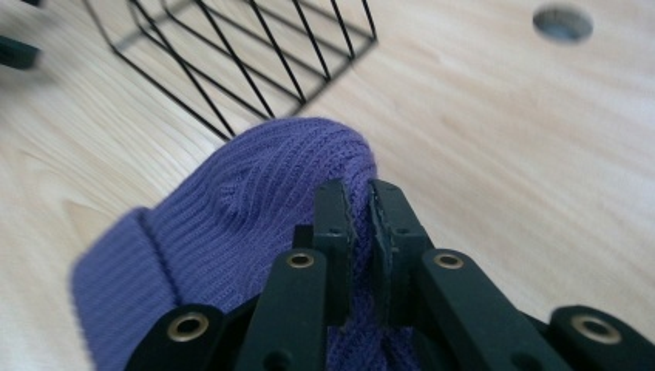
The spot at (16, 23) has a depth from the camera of 0.345 metres.
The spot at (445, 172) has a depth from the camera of 0.234 metres.
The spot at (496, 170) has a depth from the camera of 0.233 metres.
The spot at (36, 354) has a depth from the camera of 0.195 metres.
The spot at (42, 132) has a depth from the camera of 0.274 metres.
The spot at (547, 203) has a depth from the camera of 0.220 metres.
